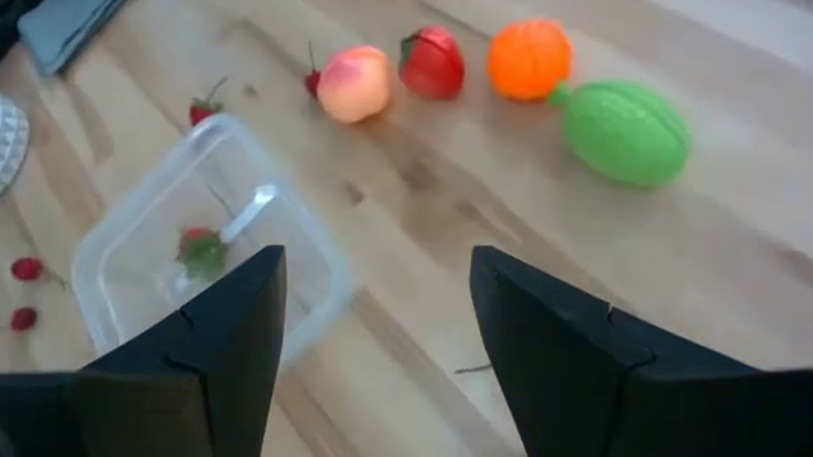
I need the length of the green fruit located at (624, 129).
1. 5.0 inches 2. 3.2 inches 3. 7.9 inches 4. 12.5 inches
2. 3.2 inches
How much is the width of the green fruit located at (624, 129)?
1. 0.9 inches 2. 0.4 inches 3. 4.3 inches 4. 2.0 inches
4. 2.0 inches
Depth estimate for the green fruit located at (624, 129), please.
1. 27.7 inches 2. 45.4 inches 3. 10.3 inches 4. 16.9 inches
3. 10.3 inches
